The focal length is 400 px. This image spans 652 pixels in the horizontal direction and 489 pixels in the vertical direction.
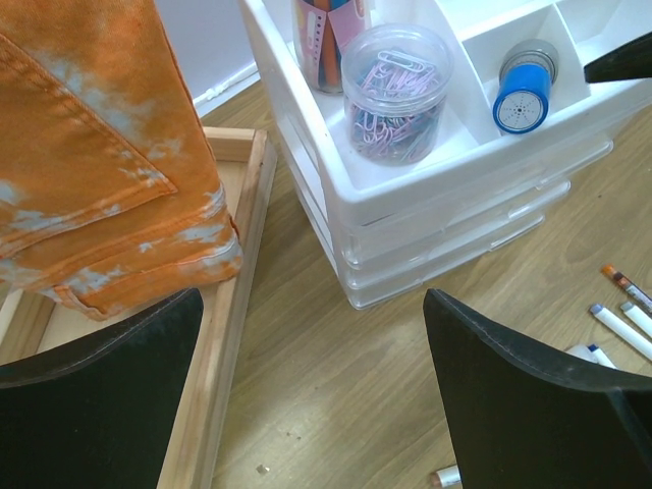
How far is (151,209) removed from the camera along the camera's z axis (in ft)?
0.953

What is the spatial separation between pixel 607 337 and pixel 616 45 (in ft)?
0.886

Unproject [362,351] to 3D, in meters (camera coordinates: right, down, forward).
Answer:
(0.034, 0.104, 0.405)

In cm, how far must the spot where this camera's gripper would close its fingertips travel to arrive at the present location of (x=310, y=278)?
29.2

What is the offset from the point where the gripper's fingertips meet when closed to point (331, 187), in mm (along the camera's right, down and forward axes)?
(8, -53, 72)

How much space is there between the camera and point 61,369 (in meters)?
0.078

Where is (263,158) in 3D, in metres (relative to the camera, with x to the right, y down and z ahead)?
(-0.073, -0.101, 0.443)

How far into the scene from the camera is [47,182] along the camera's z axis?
9.61 inches

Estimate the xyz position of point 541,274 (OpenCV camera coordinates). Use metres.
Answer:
(0.225, 0.027, 0.419)

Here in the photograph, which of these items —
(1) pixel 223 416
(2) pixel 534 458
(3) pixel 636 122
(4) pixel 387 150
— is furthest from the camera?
(3) pixel 636 122

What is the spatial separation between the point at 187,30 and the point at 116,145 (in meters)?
0.337

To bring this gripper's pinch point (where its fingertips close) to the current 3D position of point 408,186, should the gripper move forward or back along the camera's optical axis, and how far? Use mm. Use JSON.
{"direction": "forward", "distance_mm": 70}

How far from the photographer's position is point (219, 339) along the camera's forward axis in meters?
0.371

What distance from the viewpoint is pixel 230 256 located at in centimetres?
36.6

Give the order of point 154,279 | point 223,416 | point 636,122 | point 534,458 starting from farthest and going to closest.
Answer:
point 636,122
point 223,416
point 154,279
point 534,458

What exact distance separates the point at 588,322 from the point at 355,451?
0.867 ft

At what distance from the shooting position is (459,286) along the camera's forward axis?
1.385 feet

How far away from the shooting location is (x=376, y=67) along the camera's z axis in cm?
22.4

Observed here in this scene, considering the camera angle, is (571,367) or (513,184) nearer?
(571,367)

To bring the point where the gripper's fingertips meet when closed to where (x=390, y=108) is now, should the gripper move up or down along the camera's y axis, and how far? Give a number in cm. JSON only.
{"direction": "up", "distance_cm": 9.4}

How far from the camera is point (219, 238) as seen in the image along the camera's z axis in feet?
1.123

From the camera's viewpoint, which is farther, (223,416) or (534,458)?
(223,416)

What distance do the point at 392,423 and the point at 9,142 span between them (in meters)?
0.362

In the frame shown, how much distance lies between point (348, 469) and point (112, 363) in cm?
33.4

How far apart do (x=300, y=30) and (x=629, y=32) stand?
0.212 meters

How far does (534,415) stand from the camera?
0.071 meters

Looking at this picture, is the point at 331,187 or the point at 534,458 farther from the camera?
the point at 331,187
